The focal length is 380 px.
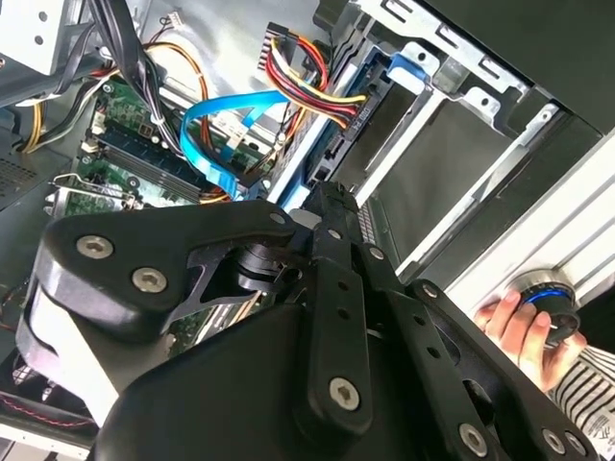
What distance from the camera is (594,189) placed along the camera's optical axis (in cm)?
36.5

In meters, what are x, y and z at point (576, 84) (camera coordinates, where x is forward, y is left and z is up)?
(0.149, -0.107, 0.057)

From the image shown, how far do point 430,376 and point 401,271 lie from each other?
13.6 centimetres

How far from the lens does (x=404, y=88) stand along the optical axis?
172 millimetres

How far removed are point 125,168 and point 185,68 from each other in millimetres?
101

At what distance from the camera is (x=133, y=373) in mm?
64

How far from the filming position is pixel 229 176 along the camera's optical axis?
6.39 inches

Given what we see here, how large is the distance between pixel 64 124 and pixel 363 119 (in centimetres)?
27.4

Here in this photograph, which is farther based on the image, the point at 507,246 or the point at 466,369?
the point at 507,246

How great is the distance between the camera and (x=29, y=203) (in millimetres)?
306

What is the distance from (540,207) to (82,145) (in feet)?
1.403

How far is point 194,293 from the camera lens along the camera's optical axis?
0.095 metres

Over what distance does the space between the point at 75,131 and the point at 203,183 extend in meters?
0.129

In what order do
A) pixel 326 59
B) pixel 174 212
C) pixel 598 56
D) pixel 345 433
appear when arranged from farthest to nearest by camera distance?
pixel 326 59 → pixel 598 56 → pixel 174 212 → pixel 345 433

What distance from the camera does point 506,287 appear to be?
429 millimetres

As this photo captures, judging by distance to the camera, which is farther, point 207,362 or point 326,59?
point 326,59

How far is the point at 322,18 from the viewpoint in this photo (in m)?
0.143

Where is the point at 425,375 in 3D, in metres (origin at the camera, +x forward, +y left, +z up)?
(0.075, -0.024, -0.029)

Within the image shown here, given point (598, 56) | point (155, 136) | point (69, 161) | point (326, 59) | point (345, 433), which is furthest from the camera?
point (69, 161)

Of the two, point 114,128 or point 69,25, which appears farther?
point 114,128

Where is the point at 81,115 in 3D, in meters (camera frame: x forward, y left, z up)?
(0.326, 0.193, 0.098)

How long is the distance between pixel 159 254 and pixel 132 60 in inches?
7.21

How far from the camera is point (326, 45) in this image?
27.4cm
